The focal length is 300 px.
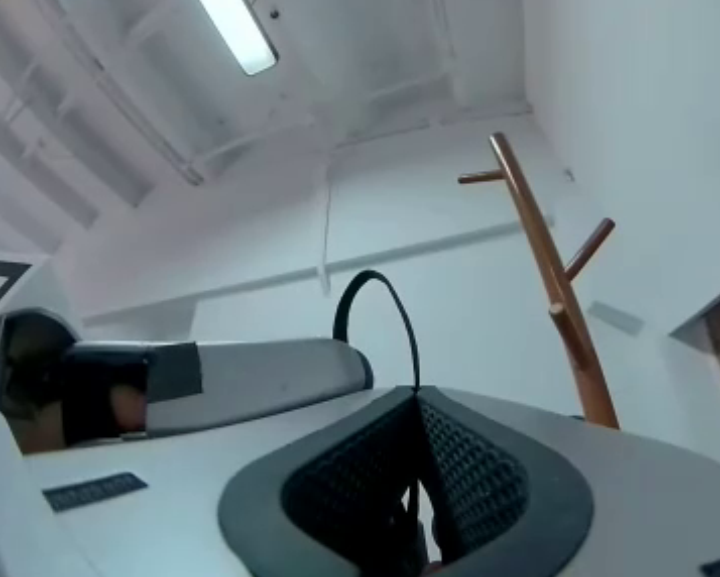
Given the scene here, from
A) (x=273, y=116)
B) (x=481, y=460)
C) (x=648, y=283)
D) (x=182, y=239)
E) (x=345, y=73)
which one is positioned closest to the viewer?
(x=481, y=460)

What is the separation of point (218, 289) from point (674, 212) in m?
2.243

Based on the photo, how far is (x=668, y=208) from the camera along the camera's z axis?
59.8 centimetres

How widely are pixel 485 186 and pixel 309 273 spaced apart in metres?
1.057

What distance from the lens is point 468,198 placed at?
1450 mm

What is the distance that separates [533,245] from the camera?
35.4 centimetres

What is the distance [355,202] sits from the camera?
5.754 feet

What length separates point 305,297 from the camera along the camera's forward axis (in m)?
1.649

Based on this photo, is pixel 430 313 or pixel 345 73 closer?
pixel 430 313

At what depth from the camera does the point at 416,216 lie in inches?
60.57

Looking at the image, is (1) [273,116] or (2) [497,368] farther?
(1) [273,116]

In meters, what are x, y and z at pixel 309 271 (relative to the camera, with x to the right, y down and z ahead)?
(-0.274, -0.090, 1.684)

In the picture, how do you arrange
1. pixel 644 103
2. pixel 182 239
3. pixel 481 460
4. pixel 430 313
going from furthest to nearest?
pixel 182 239 → pixel 430 313 → pixel 644 103 → pixel 481 460

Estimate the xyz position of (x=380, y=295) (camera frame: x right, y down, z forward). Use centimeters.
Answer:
(9.4, 3.5, 146.6)

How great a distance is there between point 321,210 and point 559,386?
154.3cm

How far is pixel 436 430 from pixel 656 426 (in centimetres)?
117.9

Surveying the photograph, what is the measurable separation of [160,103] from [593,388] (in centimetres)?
287.8

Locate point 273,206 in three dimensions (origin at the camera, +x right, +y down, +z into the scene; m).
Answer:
(-0.600, -0.536, 2.037)

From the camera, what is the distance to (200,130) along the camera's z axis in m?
2.208

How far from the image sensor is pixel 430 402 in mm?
98

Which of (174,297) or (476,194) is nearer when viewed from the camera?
(476,194)

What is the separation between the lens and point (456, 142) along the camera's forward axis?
164.4 centimetres

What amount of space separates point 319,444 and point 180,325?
7.516 ft
